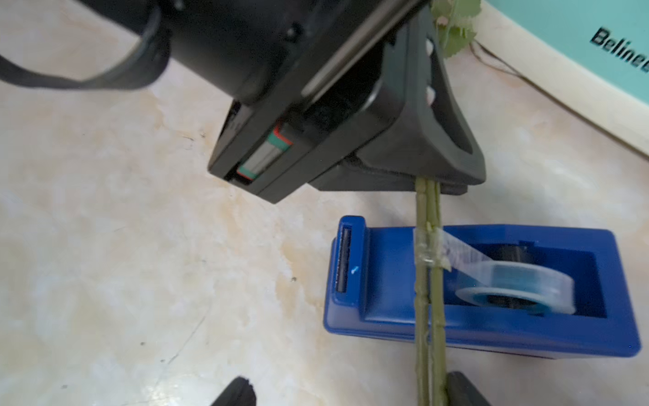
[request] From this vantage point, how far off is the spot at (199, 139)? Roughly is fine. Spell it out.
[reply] Twenty-seven centimetres
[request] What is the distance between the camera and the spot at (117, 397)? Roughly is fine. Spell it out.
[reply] Nineteen centimetres
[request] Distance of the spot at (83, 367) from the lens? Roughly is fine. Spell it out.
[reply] Twenty centimetres
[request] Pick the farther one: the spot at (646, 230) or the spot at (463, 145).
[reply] The spot at (646, 230)
